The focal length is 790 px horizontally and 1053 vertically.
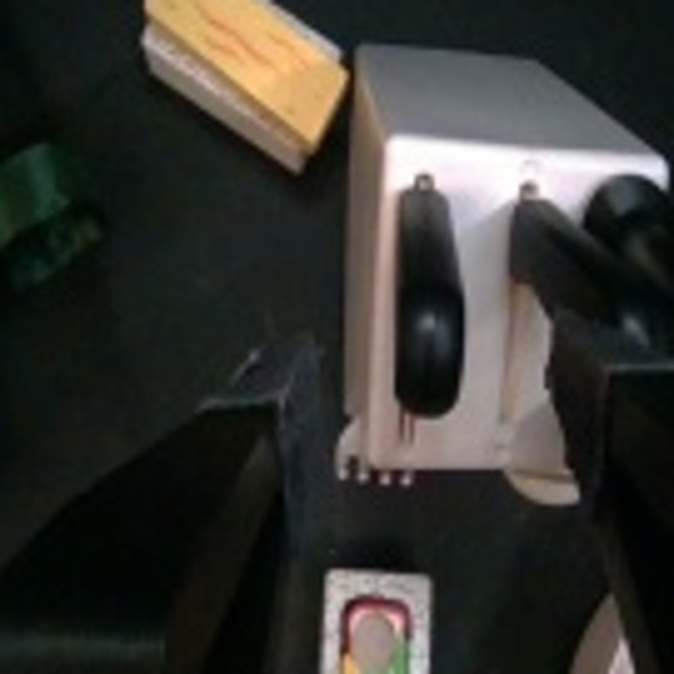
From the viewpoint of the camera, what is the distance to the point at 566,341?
0.142m

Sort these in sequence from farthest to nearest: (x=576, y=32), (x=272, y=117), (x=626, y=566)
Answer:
(x=576, y=32), (x=272, y=117), (x=626, y=566)

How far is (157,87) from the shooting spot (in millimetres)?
320

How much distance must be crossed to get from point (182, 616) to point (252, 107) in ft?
0.748

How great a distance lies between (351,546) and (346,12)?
166 mm

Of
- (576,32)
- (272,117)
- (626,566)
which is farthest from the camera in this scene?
(576,32)

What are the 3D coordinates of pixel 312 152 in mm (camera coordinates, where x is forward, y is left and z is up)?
(296, 9, 53)

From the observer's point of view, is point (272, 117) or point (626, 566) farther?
point (272, 117)

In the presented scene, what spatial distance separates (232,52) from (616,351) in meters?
0.202

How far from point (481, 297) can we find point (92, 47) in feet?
0.664

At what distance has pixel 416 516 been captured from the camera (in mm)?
300

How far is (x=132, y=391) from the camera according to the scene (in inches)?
11.89

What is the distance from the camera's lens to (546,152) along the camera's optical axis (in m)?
0.187

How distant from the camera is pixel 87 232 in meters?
0.307

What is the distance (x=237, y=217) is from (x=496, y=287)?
14.6 centimetres

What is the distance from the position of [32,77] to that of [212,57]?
8.2 cm

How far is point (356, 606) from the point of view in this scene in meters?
0.276

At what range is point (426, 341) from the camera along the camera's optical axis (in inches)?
5.63

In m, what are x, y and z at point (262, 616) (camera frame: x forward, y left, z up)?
(0.119, 0.011, -0.031)

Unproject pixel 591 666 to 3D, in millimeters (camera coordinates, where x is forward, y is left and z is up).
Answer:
(268, -87, -84)

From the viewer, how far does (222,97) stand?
0.299 metres

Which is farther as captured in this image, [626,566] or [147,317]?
[147,317]
